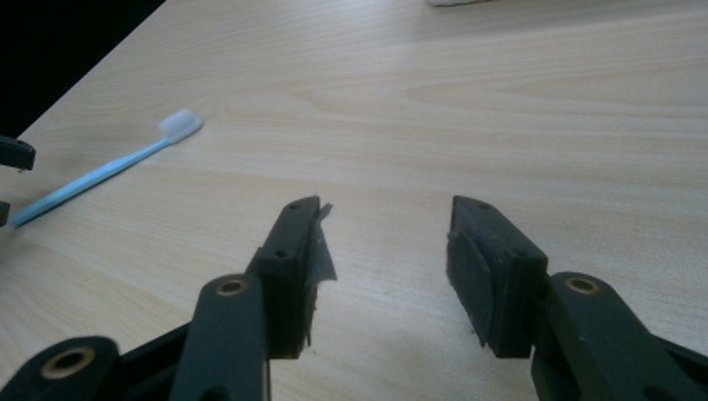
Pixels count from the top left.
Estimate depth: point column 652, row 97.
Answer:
14.5 centimeters
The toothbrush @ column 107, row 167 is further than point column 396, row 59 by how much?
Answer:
5.9 centimeters
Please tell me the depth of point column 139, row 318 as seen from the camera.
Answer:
18.5 centimeters
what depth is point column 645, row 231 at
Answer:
11.7 centimeters
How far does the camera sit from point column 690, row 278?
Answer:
10.6 centimeters
